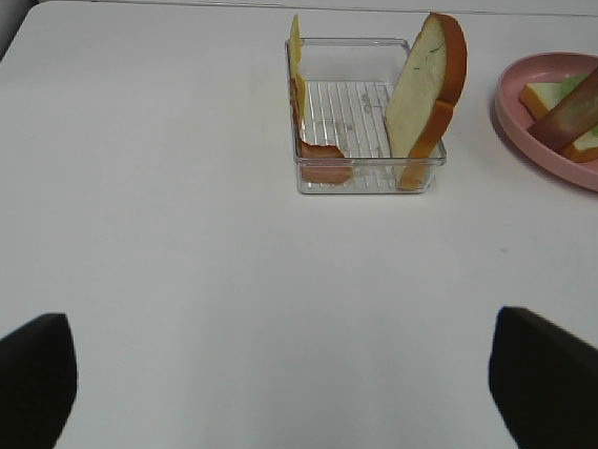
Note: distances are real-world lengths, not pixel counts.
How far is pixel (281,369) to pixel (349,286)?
8.9 centimeters.

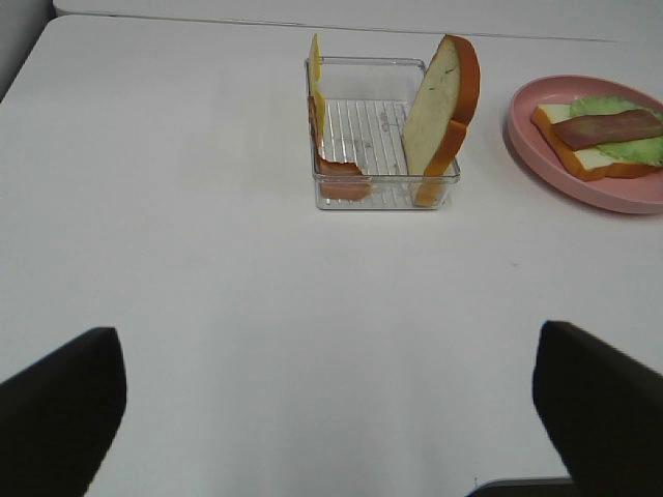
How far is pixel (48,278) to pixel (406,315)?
28.3 centimeters.

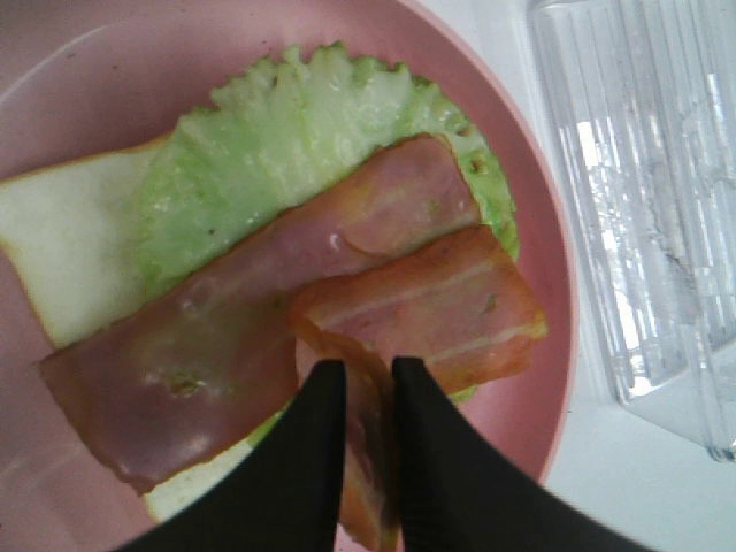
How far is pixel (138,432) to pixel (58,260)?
4.5 centimeters.

